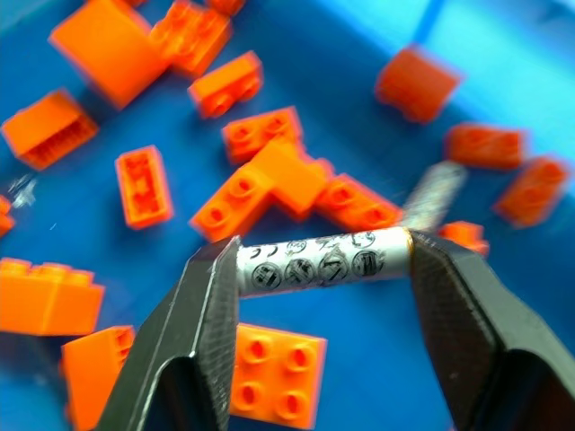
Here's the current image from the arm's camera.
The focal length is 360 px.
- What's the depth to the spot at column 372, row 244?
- 0.098 metres
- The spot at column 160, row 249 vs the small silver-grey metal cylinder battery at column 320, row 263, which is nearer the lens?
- the small silver-grey metal cylinder battery at column 320, row 263
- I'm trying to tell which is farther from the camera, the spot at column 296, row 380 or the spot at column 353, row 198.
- the spot at column 353, row 198
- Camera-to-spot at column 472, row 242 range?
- 0.140 metres
